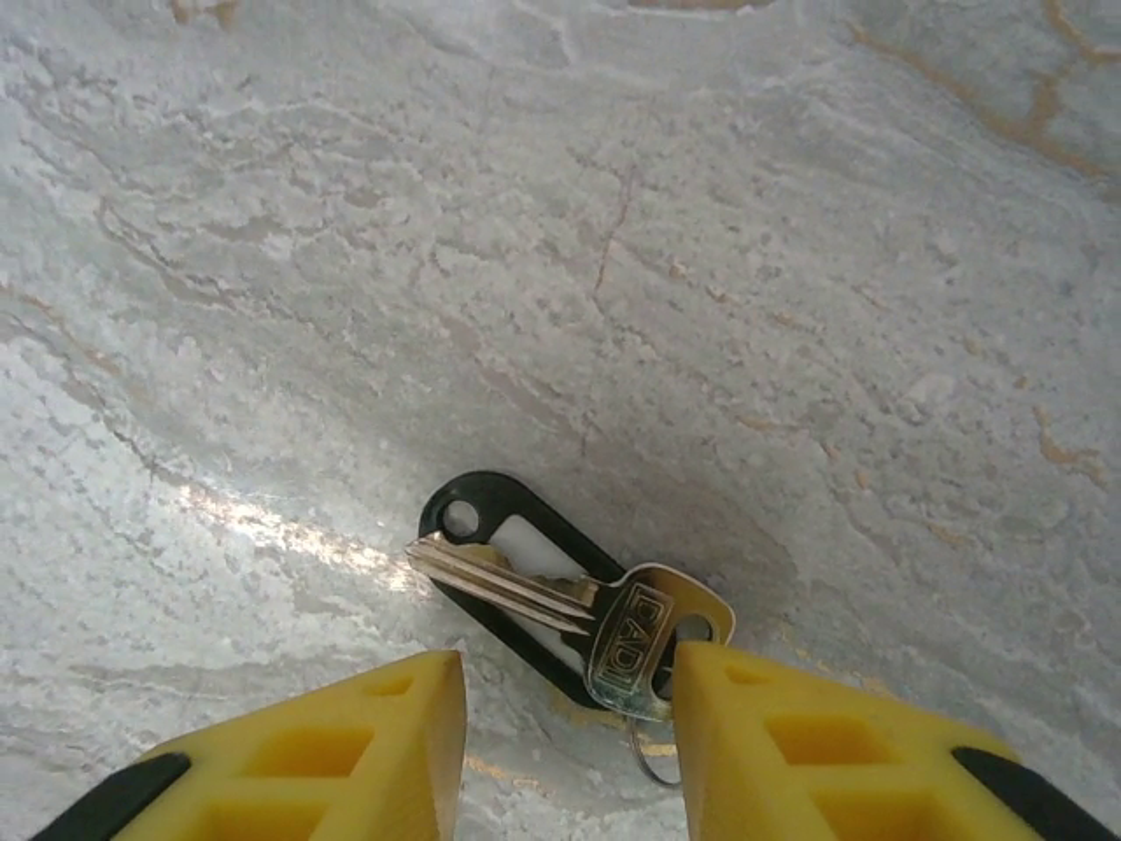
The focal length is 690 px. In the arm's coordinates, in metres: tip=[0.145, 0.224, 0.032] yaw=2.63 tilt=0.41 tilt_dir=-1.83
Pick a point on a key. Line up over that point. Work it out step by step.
Key: pixel (620, 622)
Where the gripper would land: (580, 639)
Offset right in the picture ~ 0.007 m
Offset up in the picture ~ 0.003 m
Picture right, in the arm's axes = (cos(yaw), sin(yaw)) = (cos(2.63), sin(2.63)) = (-0.872, 0.490)
Picture up, in the arm's axes = (-sin(yaw), cos(yaw)) = (-0.490, -0.872)
Move = offset right * picture right + offset up * picture up = 0.007 * (-0.872, 0.490) + 0.003 * (-0.490, -0.872) = (-0.008, 0.001) m
Goal = tip + move = (0.145, 0.224) + (-0.008, 0.001) = (0.137, 0.225) m
Distance to move = sqrt((-0.008)**2 + 0.001**2) = 0.008 m
Already lined up (within 0.02 m)? 0.008 < 0.02, so yes
